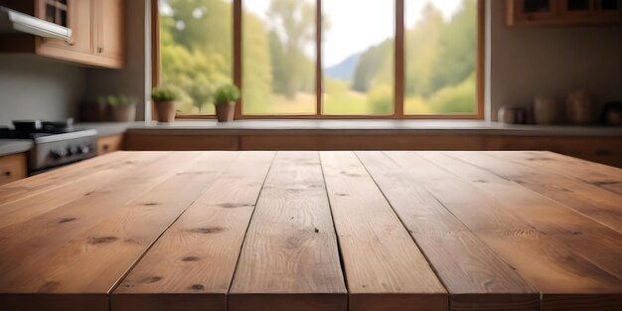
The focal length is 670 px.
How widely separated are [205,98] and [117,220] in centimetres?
394

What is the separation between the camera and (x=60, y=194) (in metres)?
1.43

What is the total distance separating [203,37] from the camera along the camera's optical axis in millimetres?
4980

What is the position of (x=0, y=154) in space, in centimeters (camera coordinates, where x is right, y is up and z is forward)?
(-129, 0, 278)

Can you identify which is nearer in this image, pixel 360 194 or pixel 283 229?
pixel 283 229

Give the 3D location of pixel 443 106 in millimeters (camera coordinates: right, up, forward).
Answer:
(997, 366, 5023)

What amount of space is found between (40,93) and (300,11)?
6.37 feet

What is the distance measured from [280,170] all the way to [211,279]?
3.72 feet

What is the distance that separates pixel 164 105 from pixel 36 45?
125 cm

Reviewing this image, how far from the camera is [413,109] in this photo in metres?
5.03

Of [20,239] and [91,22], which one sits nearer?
[20,239]

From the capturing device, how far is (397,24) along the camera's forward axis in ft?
16.3

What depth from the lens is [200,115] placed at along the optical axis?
504cm

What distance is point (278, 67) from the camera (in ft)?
16.4

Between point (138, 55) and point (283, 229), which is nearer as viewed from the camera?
point (283, 229)

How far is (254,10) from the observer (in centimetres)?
498

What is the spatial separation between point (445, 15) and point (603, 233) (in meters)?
4.12

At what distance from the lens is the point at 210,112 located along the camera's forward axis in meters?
5.07

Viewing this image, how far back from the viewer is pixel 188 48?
4996 mm

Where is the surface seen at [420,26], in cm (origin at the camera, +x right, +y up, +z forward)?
(82, 96, 496)

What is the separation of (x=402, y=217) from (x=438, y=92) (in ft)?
13.0

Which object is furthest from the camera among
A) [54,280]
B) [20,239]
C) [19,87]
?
[19,87]

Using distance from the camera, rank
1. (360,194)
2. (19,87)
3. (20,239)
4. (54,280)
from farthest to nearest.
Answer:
(19,87) → (360,194) → (20,239) → (54,280)
